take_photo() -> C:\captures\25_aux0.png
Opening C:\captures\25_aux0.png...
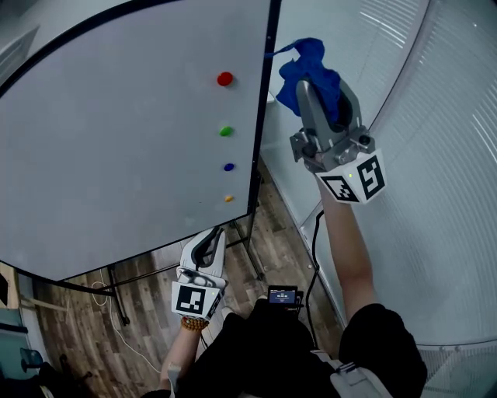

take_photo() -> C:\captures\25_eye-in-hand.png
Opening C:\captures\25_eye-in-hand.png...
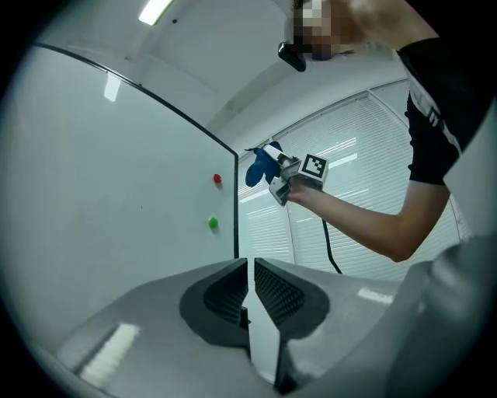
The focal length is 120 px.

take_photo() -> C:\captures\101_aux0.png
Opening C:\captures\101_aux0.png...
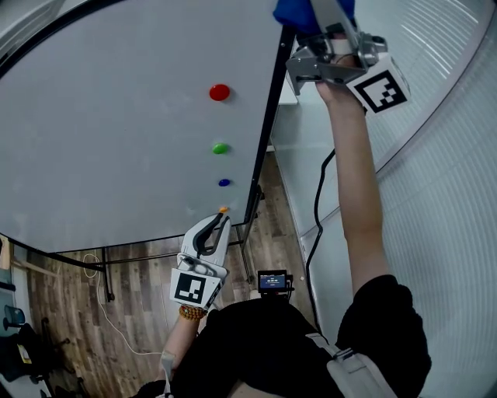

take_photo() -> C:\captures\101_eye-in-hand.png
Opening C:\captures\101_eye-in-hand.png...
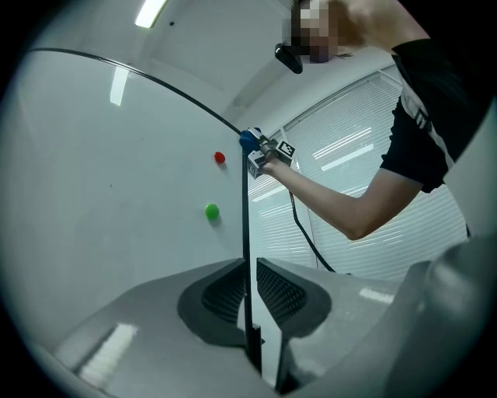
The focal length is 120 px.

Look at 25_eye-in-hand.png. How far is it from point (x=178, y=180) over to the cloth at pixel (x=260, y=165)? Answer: Around 22.3cm, point to point.
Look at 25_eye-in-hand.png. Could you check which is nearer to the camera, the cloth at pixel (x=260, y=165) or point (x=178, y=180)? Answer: Point (x=178, y=180).
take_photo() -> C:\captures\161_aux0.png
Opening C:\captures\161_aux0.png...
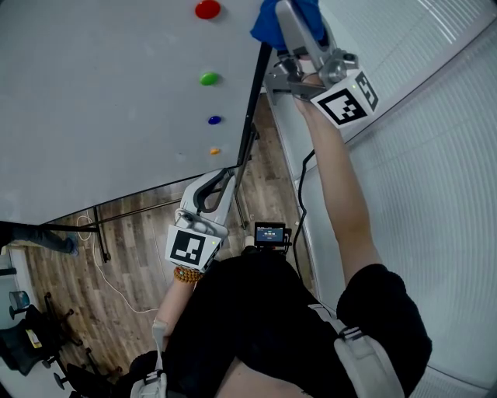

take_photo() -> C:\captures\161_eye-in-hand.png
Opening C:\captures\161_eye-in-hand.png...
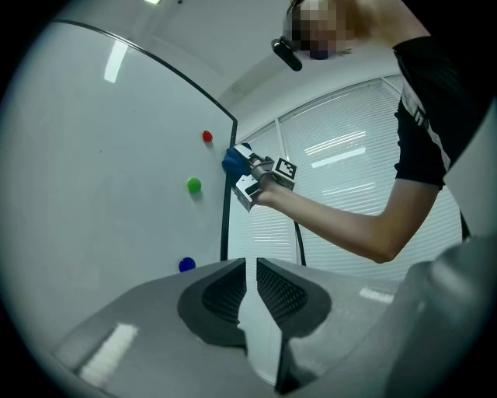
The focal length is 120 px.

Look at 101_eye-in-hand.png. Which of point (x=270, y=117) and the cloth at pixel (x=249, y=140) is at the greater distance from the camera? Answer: Point (x=270, y=117) lies farther out.
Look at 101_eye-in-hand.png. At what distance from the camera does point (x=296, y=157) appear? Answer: It's roughly 84.4cm from the lens.
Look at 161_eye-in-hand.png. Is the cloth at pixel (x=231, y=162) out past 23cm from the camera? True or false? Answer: True.
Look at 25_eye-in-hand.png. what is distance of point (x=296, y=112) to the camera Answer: I'd estimate 101.7cm.
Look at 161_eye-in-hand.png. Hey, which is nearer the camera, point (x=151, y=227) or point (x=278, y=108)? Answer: Should be point (x=151, y=227).
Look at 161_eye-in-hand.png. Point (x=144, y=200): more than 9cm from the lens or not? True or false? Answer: True.
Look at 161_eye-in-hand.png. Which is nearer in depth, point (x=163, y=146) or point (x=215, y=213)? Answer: Point (x=163, y=146) is in front.
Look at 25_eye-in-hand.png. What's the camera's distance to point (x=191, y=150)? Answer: That's 30.9cm.
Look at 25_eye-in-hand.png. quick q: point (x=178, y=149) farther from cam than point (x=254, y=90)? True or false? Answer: False.
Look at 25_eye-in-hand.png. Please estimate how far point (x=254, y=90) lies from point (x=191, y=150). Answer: That's roughly 188.5cm.
